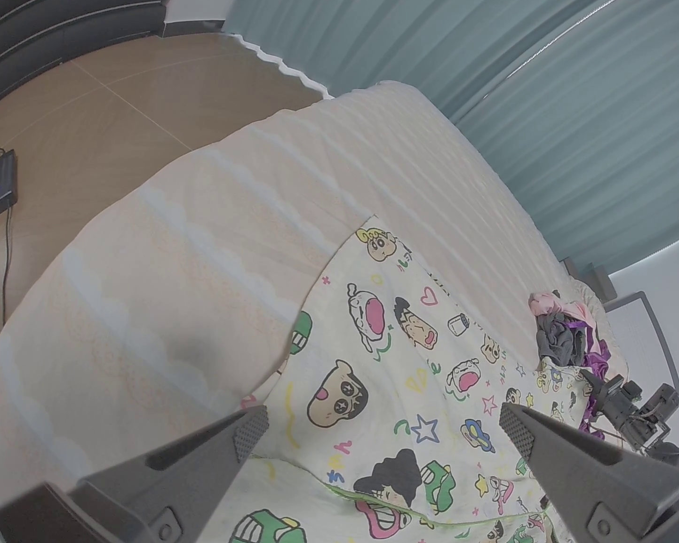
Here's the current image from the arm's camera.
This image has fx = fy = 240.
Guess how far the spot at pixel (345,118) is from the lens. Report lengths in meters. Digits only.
0.385
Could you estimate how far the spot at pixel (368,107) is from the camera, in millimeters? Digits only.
473
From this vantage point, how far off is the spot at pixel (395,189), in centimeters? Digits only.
34.4
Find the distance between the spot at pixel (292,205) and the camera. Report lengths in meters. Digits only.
0.230
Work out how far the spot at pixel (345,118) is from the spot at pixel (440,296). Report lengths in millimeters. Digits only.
332
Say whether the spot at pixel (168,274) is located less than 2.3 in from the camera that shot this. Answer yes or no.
No.
